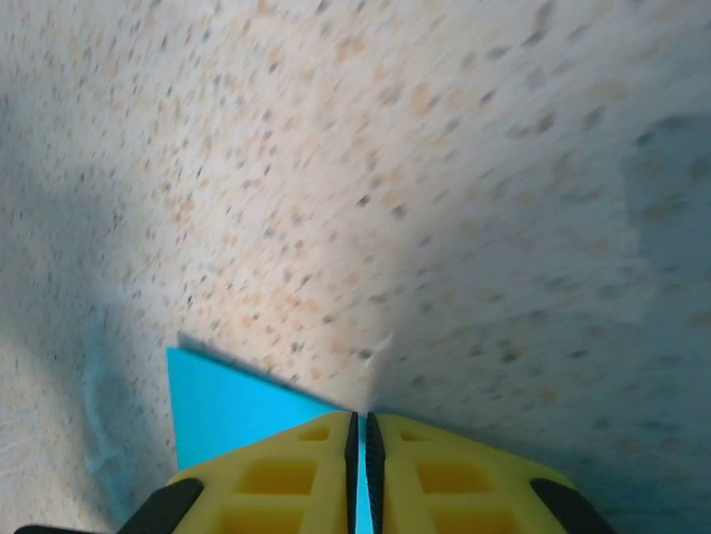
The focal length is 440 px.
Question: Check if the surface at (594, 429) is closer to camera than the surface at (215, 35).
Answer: Yes

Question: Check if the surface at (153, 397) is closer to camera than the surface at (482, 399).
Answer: No

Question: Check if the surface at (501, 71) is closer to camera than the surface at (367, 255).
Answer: Yes

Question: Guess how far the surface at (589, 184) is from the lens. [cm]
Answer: 6.4 centimetres

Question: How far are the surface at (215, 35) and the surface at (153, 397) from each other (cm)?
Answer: 11.9 centimetres

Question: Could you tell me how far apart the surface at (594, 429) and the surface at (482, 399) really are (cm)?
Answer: 1.8 centimetres

